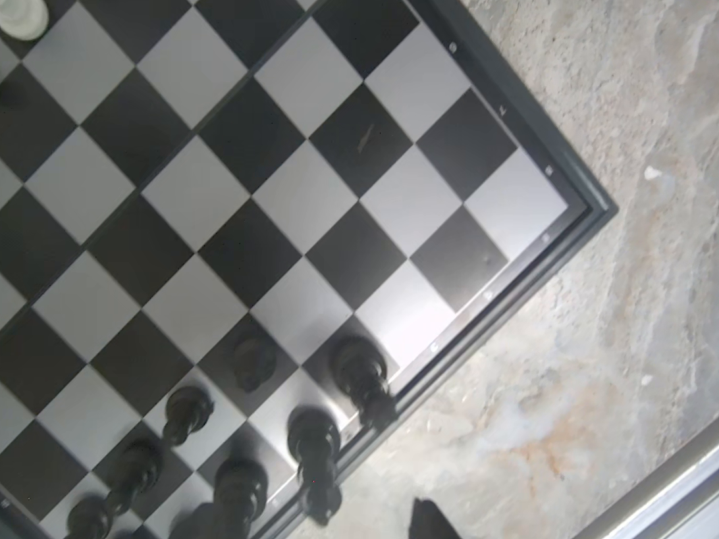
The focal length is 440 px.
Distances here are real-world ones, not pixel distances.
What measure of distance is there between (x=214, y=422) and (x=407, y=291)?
0.279 feet

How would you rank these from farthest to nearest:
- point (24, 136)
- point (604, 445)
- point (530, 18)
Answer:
point (604, 445)
point (530, 18)
point (24, 136)

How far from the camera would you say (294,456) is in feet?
0.52

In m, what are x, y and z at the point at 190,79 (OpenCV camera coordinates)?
(-0.060, -0.062, 0.149)

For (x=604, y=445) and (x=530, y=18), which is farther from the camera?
(x=604, y=445)

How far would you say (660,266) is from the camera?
204 millimetres

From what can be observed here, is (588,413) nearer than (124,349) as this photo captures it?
No

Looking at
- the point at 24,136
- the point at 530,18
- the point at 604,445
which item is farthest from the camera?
the point at 604,445

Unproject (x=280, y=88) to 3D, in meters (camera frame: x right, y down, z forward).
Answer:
(-0.029, -0.059, 0.154)

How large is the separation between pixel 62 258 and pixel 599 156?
21.4cm

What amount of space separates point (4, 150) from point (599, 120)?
0.23 meters

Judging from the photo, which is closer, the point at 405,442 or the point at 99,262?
the point at 99,262

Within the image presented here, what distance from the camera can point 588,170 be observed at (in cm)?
17.1

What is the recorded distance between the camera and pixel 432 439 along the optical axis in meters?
0.20

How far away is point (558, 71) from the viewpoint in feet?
0.62

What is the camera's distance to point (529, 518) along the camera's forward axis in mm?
206

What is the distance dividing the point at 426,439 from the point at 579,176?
116 mm

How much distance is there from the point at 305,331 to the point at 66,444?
3.81 inches

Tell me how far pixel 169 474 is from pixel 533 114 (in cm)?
18.3

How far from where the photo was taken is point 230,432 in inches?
6.40

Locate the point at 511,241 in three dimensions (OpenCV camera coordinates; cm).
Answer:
(5.6, -0.9, 17.2)

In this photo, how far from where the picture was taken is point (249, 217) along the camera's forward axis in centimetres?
15.6

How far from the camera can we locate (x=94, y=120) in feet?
0.48
